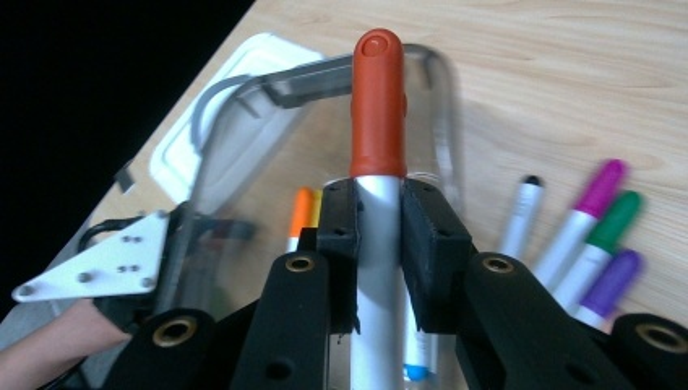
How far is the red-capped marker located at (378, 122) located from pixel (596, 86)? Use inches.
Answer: 10.1 inches
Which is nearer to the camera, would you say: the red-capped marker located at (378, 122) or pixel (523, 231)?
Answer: the red-capped marker located at (378, 122)
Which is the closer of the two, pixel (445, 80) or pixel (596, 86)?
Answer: pixel (445, 80)
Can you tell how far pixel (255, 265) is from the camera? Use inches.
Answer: 13.6 inches
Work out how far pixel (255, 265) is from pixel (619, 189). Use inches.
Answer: 12.0 inches
